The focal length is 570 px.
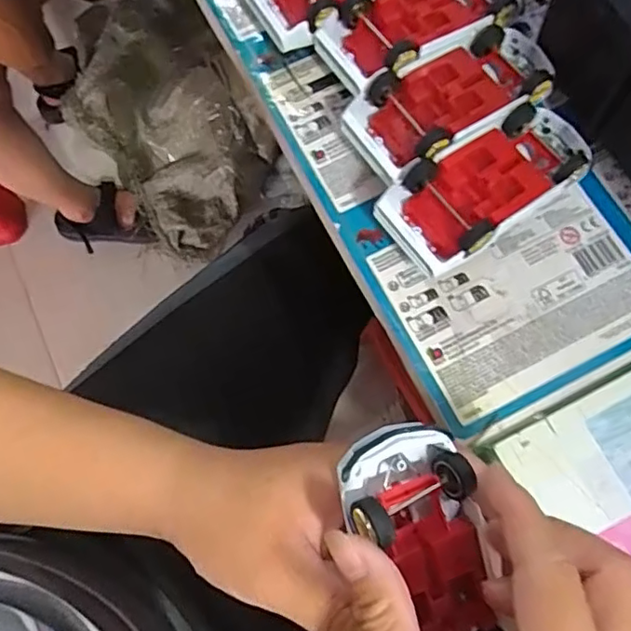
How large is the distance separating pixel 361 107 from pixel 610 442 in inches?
9.02

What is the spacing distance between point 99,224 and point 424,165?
94.2cm

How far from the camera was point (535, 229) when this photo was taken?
0.33m

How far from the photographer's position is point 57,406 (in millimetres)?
288

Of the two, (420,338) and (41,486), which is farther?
(420,338)

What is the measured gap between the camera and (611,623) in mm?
181

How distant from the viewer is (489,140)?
1.048 ft

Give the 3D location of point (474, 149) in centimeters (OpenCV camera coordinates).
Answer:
(8.8, -9.2, 31.5)

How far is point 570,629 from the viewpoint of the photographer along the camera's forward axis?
16.5 cm

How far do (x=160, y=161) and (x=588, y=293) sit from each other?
3.006ft

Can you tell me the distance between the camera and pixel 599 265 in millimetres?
324

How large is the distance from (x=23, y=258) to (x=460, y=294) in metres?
1.09

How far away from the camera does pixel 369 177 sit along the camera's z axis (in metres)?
0.35

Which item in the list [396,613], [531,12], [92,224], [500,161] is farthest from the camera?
[92,224]

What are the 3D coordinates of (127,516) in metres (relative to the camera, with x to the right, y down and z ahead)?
(-0.088, 0.093, 0.265)

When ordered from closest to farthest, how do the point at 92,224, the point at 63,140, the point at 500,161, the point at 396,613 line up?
the point at 396,613, the point at 500,161, the point at 92,224, the point at 63,140

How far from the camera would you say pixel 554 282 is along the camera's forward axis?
32.3 centimetres

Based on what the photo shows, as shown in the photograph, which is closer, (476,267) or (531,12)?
(476,267)

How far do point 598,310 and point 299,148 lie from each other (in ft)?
0.66

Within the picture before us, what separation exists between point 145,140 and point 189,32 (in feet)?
0.74

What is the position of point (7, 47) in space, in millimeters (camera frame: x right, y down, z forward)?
(-344, -299, 638)

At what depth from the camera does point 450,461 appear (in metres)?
0.23

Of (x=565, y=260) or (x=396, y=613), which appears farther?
(x=565, y=260)
